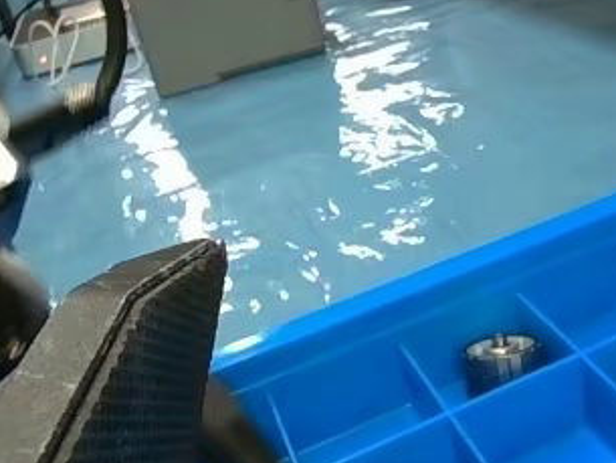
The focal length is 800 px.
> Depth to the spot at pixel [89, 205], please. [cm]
61.5 centimeters.
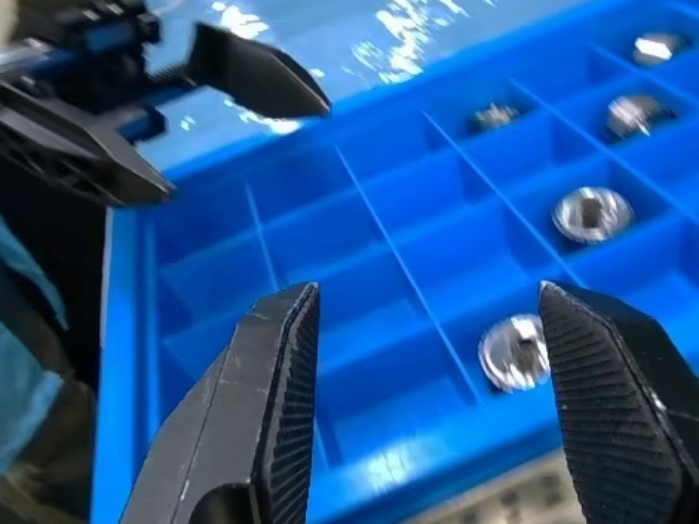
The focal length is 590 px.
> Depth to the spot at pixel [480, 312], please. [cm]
22.4 centimeters.
